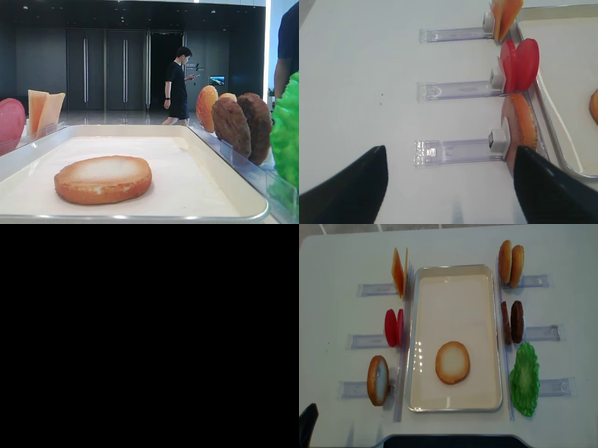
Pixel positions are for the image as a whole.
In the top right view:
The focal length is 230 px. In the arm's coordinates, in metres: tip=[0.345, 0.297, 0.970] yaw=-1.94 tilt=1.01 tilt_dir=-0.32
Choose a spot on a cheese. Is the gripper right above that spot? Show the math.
Cheese: pixel (504, 14)
Where the gripper would land: (461, 220)
Error right in the picture ≈ 0.095 m
Error up in the picture ≈ 0.336 m
Picture right, in the arm's axes = (cos(yaw), sin(yaw)) = (cos(-1.94), sin(-1.94)) = (-0.361, -0.933)
Picture up, in the arm's axes = (-sin(yaw), cos(yaw)) = (0.933, -0.361)
Move = error right × picture right + error up × picture up = 0.095 × (-0.361, -0.933) + 0.336 × (0.933, -0.361) = (0.279, -0.210) m
Target = tip + move = (0.345, 0.297) + (0.279, -0.210) = (0.624, 0.087) m
Length of the move = √(0.279² + (-0.210)²) = 0.349 m
Lined up (within 0.02 m)? 0.349 ≥ 0.02, so no
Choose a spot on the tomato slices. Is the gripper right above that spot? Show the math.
Tomato slices: pixel (521, 63)
Where the gripper would land: (461, 220)
Error right in the picture ≈ 0.098 m
Error up in the picture ≈ 0.196 m
Picture right, in the arm's axes = (cos(yaw), sin(yaw)) = (cos(-1.94), sin(-1.94)) = (-0.361, -0.933)
Picture up, in the arm's axes = (-sin(yaw), cos(yaw)) = (0.933, -0.361)
Move = error right × picture right + error up × picture up = 0.098 × (-0.361, -0.933) + 0.196 × (0.933, -0.361) = (0.147, -0.162) m
Target = tip + move = (0.345, 0.297) + (0.147, -0.162) = (0.492, 0.135) m
Length of the move = √(0.147² + (-0.162)²) = 0.219 m
Lined up (within 0.02 m)? 0.219 ≥ 0.02, so no
